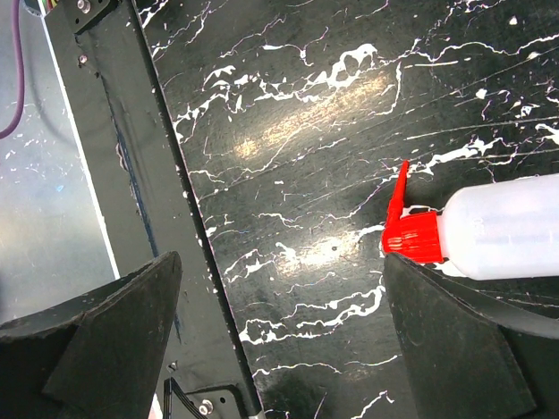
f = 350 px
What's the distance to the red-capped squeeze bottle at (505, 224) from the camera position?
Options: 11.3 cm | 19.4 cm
19.4 cm
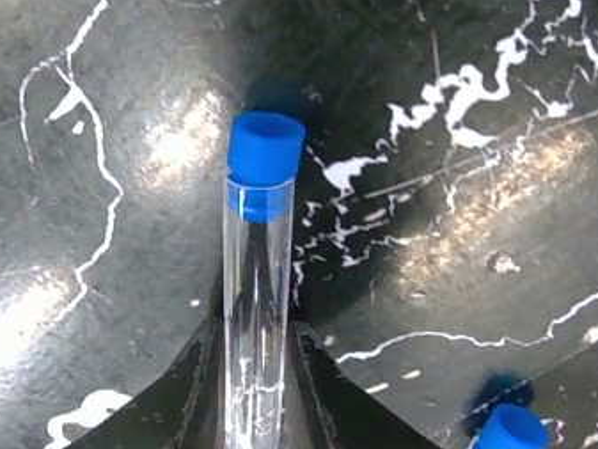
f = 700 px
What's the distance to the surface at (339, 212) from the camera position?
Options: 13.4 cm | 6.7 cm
13.4 cm
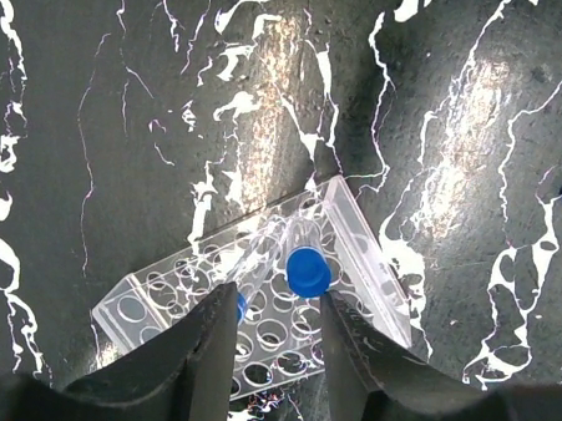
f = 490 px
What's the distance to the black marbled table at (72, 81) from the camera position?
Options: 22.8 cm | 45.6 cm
22.8 cm
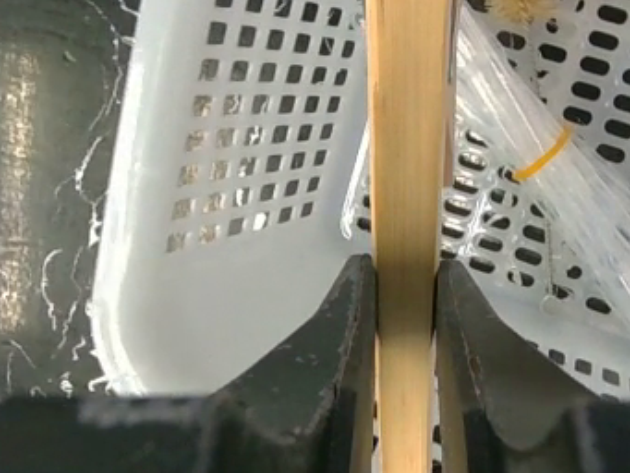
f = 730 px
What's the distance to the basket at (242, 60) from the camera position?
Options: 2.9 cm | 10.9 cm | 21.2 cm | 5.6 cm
21.2 cm
